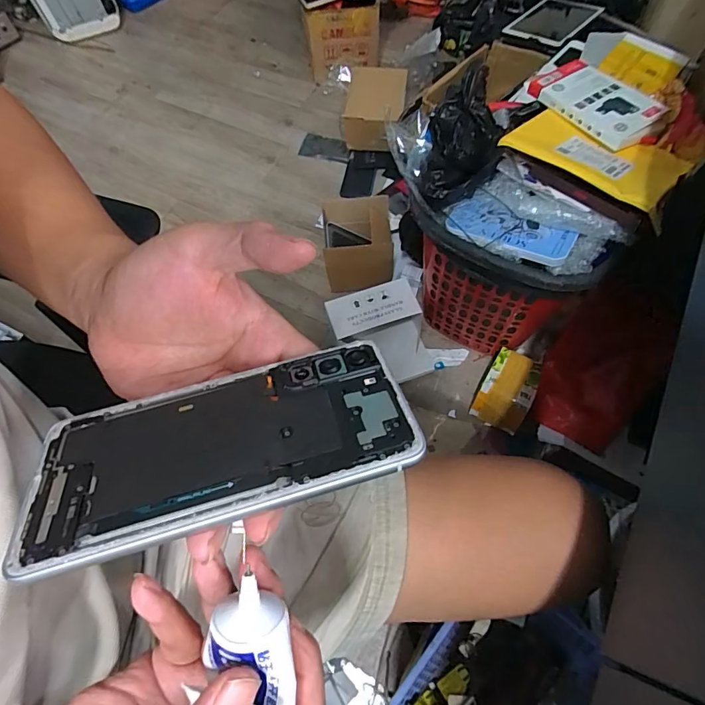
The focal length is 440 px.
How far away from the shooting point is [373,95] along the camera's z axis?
127.7 centimetres

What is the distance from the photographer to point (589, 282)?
595mm

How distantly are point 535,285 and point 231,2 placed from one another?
1.681 meters

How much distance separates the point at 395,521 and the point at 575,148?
1.997ft

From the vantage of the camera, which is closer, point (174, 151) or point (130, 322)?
point (130, 322)

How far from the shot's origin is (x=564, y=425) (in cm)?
77.9

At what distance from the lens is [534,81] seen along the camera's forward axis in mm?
704

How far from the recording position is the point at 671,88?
65.0 cm

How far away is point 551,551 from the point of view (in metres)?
0.328

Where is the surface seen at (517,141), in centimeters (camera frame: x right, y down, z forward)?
(24.7, -31.6, 65.8)

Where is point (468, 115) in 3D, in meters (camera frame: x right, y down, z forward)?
(0.165, -0.337, 0.624)

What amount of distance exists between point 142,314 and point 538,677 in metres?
0.592

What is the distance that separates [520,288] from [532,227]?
8.8 centimetres

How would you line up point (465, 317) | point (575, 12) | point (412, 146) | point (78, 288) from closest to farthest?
point (78, 288), point (412, 146), point (465, 317), point (575, 12)

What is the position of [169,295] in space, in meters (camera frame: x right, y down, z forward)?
(-0.089, -0.028, 0.214)

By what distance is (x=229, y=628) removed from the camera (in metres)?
0.170

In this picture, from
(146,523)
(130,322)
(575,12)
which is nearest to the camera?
(146,523)

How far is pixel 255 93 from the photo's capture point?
133.5cm

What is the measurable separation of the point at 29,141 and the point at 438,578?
42.0cm

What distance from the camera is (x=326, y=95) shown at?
130.1cm

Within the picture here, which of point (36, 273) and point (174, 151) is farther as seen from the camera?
point (174, 151)

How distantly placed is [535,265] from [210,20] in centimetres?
163.2
